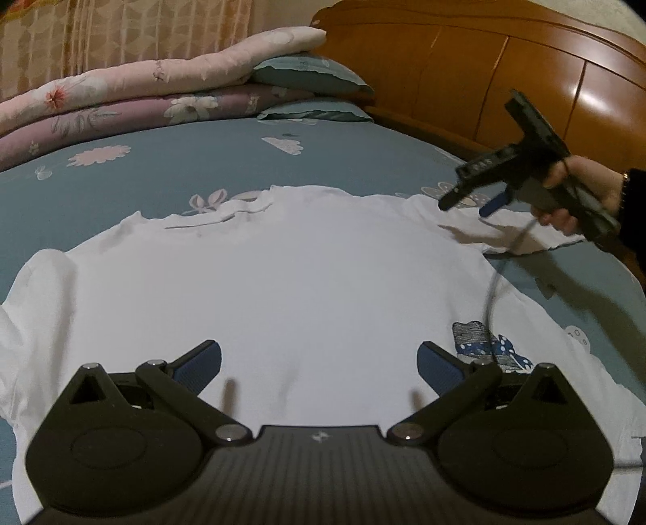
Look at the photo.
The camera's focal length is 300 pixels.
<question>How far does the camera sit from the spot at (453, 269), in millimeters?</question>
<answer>288 millimeters</answer>
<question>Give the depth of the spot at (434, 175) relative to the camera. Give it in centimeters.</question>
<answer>57.8 centimeters</answer>
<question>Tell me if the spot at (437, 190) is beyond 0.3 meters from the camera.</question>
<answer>Yes</answer>
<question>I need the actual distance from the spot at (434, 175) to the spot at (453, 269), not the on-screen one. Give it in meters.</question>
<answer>0.366 meters</answer>
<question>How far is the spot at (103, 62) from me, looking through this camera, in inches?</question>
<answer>48.9 inches</answer>
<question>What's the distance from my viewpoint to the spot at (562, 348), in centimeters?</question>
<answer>21.5 centimeters</answer>
